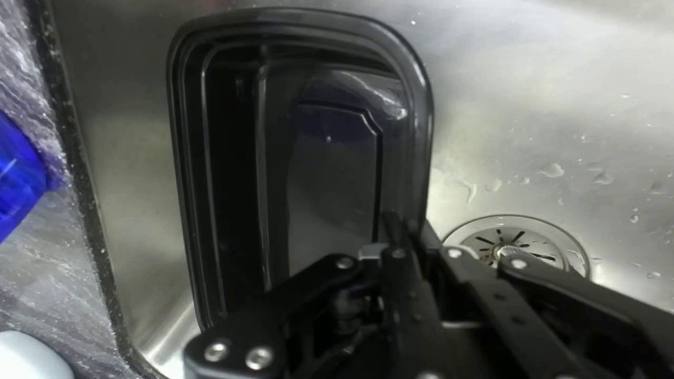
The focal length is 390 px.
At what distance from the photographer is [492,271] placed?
0.391ft

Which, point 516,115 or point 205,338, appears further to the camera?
point 516,115

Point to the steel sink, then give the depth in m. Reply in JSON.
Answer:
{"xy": [516, 106], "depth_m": 0.241}

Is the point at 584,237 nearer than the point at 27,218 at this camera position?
No

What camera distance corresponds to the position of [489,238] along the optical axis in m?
0.300

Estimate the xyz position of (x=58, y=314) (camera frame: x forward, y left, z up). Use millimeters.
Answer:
(302, 216, -96)

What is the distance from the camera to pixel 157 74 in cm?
23.2

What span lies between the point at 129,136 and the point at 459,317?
208 mm

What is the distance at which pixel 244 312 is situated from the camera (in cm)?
9.7

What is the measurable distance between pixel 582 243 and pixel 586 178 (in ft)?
0.177

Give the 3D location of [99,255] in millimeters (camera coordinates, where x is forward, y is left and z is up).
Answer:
(243, 149, -41)

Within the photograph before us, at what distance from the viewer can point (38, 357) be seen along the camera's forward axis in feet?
1.117

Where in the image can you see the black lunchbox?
(331, 179)

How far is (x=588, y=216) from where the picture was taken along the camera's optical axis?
0.265m

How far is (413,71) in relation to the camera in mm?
137

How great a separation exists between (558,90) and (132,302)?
1.072 feet

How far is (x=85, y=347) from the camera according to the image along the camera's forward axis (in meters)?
0.321

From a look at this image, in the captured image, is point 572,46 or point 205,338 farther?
point 572,46

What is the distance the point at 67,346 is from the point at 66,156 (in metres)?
0.229
